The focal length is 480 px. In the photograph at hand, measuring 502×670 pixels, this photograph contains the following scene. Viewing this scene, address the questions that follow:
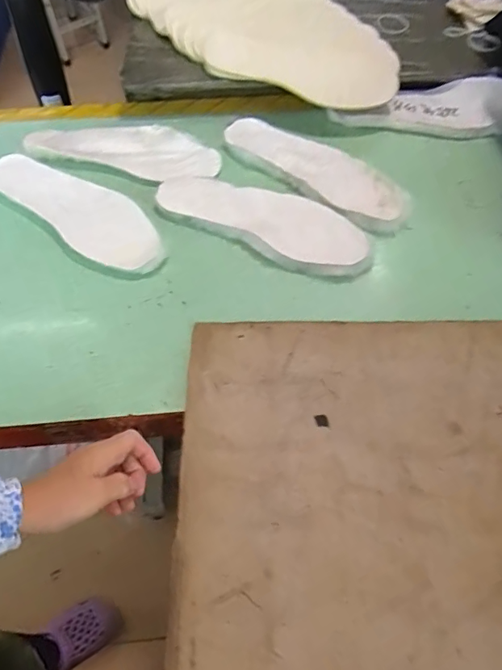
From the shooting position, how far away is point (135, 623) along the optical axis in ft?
3.382

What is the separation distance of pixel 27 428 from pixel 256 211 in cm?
37.6

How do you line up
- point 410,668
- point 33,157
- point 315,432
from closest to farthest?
point 410,668 < point 315,432 < point 33,157

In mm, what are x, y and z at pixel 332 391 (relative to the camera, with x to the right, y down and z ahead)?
(86, 60, 510)

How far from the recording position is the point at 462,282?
1.913 feet

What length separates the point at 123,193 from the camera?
0.640 meters

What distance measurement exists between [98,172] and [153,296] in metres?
0.229

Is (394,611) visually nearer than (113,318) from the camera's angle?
Yes

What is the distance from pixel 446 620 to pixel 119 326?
432 mm

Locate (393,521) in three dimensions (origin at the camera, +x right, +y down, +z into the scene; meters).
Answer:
(0.132, 0.173, 0.446)

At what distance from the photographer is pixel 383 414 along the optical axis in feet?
1.635

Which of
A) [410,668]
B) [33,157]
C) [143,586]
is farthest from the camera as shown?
[143,586]

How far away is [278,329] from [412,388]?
0.520 ft

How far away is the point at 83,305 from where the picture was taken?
575 mm

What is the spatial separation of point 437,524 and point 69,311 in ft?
1.494

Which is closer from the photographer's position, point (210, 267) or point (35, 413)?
point (35, 413)

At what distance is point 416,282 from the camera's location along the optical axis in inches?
23.00

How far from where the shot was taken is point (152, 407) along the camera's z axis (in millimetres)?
507

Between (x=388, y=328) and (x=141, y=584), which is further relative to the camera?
(x=141, y=584)

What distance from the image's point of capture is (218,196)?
0.637 metres

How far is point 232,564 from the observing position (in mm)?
424

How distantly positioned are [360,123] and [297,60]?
0.503 ft

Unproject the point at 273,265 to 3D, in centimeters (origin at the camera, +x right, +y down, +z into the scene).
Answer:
(2.7, -8.5, 59.1)
